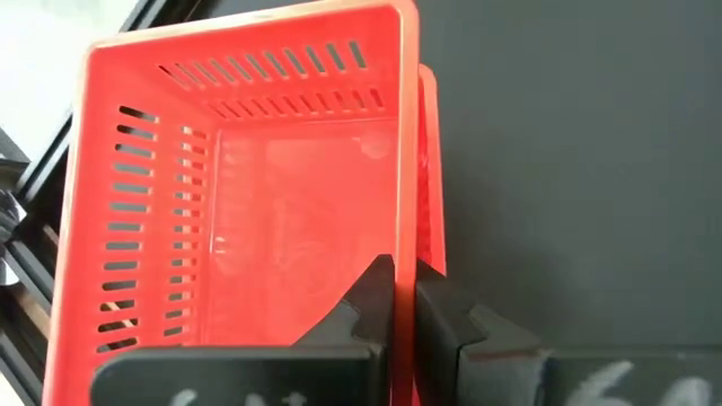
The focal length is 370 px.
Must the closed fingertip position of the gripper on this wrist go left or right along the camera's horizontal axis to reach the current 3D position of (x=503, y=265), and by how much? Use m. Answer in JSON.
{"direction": "right", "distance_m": 0.066}

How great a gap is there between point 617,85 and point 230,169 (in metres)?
0.208

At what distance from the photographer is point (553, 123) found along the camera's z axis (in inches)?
7.89

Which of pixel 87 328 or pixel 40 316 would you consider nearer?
pixel 87 328

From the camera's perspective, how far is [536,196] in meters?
0.199

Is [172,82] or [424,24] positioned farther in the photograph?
[424,24]

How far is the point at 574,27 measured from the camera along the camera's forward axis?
20.2 cm

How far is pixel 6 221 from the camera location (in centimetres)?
25.9

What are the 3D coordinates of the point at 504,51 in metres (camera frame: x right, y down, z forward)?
(0.082, -0.090, 0.211)

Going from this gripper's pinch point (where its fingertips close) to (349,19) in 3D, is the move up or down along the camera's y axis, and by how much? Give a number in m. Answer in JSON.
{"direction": "up", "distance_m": 0.074}

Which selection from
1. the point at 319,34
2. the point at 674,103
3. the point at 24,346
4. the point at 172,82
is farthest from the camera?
the point at 24,346

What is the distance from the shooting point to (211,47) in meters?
0.125

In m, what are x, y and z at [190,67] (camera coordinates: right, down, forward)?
(-0.065, -0.052, 0.135)

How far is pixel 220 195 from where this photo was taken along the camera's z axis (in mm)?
178

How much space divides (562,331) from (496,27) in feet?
0.570

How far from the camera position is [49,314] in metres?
0.263

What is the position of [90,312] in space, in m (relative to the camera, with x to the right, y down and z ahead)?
(-0.098, 0.038, 0.129)

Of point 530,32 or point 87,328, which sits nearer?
point 87,328

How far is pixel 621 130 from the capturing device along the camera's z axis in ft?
0.630

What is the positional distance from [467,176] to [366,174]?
7.5cm

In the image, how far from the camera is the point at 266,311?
167 mm

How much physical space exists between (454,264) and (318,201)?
0.292 feet

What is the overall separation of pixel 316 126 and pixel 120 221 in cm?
8.9

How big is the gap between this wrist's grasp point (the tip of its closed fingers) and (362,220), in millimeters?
54

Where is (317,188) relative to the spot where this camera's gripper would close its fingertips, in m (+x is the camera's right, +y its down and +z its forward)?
(-0.031, -0.027, 0.058)

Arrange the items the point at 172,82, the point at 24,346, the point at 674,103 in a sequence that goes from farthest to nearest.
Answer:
the point at 24,346 → the point at 674,103 → the point at 172,82

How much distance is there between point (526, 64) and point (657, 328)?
0.154m
